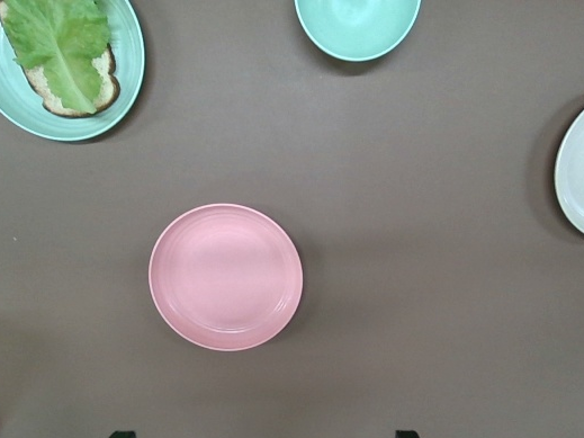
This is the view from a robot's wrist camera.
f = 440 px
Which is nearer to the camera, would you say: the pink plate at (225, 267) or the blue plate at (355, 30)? The blue plate
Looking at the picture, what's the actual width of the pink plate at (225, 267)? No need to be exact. 20 centimetres
